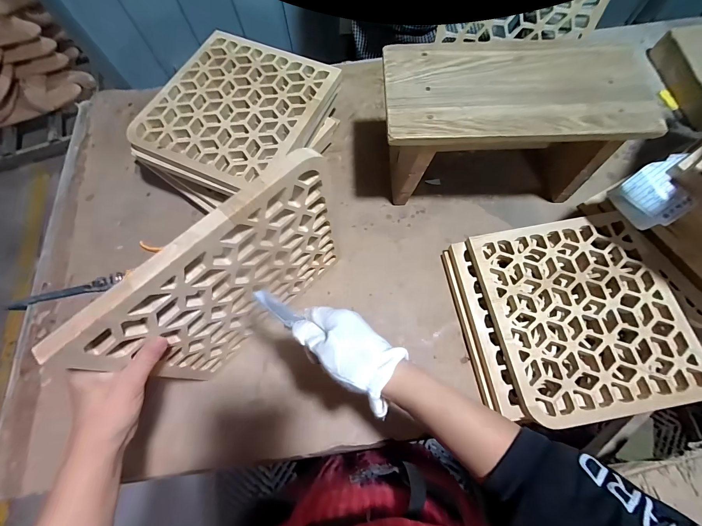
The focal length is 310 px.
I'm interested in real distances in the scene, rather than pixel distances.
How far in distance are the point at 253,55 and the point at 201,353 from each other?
57.8cm

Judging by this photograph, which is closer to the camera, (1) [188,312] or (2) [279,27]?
(1) [188,312]

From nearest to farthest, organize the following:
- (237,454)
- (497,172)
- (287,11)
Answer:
(237,454)
(497,172)
(287,11)

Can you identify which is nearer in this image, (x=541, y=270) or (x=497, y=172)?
(x=541, y=270)

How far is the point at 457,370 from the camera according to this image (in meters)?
0.505

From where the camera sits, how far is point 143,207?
0.646m

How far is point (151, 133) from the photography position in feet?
1.789

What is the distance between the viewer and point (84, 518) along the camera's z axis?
0.860 ft

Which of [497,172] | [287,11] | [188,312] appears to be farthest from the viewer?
[287,11]

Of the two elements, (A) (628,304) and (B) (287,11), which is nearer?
(A) (628,304)

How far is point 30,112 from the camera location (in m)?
1.891

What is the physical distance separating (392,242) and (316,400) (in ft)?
1.020

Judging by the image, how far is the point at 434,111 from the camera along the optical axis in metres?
0.444

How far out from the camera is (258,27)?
1746 mm

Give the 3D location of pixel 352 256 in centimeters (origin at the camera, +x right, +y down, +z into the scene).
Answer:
(0.3, -1.2, 58.5)

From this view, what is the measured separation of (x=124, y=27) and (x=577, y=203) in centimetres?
211.1

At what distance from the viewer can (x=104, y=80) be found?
2003 mm

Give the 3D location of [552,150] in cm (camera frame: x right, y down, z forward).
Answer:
(38.9, -21.7, 59.1)

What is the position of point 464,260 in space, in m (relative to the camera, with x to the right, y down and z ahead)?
(0.200, -0.004, 0.540)

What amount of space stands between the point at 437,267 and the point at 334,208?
229 millimetres

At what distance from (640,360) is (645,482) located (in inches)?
7.77

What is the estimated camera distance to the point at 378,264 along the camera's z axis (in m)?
0.579

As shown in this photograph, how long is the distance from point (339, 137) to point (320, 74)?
0.431ft
